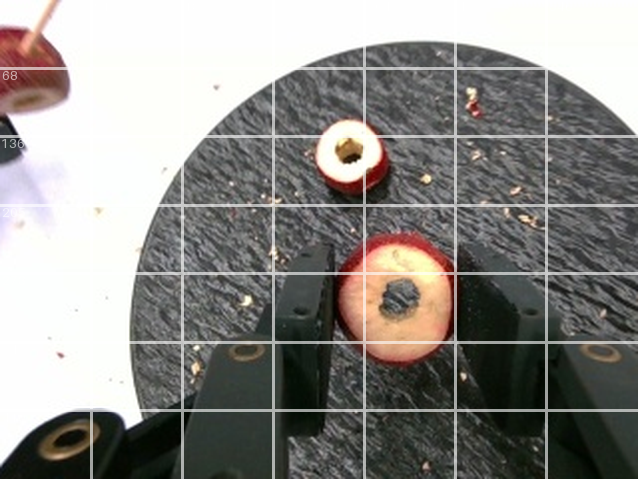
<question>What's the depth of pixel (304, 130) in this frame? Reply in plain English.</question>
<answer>196 millimeters.</answer>
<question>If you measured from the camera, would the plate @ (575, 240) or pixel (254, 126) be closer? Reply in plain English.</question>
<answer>The closer one is the plate @ (575, 240).</answer>
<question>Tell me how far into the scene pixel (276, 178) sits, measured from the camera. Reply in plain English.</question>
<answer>Around 196 millimeters.</answer>
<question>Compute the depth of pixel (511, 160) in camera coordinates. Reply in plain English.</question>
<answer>Depth: 165 millimeters.</answer>
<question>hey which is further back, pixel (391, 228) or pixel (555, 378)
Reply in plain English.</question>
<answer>Pixel (391, 228) is more distant.</answer>
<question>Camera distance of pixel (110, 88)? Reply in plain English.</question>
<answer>The camera is 266 millimeters from pixel (110, 88).</answer>
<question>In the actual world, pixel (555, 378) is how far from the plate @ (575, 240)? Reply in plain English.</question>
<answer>Best guess: 105 millimeters.</answer>
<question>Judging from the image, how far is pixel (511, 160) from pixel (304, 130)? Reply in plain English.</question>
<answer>That's roughly 90 millimeters.</answer>
